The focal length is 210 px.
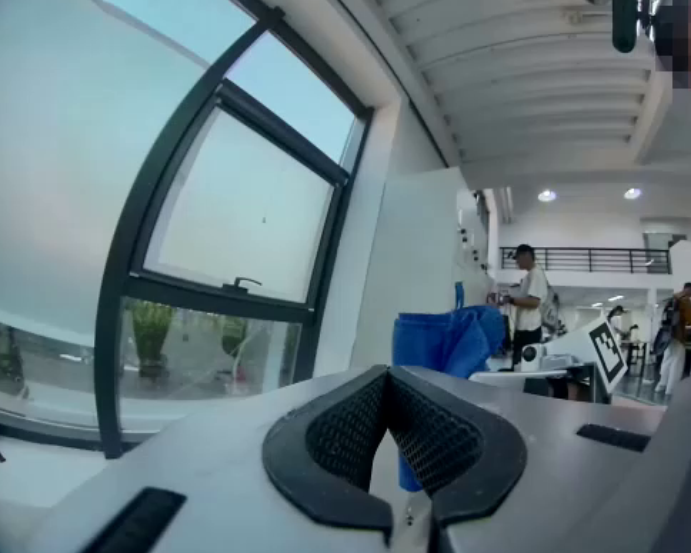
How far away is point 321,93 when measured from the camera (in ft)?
4.374

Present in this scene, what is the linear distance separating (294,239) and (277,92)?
0.953 metres

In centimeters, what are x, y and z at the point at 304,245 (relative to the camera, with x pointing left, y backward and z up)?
(26.0, -136.7, 19.7)

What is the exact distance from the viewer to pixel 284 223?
1251 mm

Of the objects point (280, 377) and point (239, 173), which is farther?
point (280, 377)

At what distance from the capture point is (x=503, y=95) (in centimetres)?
129.8

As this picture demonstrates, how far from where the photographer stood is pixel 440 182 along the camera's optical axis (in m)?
1.071

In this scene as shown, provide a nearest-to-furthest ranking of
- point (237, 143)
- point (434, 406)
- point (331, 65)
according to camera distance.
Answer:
1. point (434, 406)
2. point (237, 143)
3. point (331, 65)

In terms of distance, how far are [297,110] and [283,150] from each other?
0.349 meters

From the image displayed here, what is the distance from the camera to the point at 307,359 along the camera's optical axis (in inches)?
53.07

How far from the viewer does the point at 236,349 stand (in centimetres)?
117.0

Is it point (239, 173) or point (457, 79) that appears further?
point (457, 79)

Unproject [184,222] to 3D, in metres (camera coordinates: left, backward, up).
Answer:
(0.728, -0.866, 0.229)

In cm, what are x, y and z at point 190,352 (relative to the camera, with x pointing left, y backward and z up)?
(78.5, -97.8, -38.3)

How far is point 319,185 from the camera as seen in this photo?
4.612ft

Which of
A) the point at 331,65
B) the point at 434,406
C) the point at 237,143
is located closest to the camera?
the point at 434,406

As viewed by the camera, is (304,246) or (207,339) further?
(304,246)

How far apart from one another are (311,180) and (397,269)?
0.817m

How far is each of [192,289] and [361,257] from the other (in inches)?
34.77

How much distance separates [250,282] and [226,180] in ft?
1.735

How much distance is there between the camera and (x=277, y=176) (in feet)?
3.876

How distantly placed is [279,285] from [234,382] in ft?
2.106

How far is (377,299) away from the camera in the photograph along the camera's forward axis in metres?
1.157
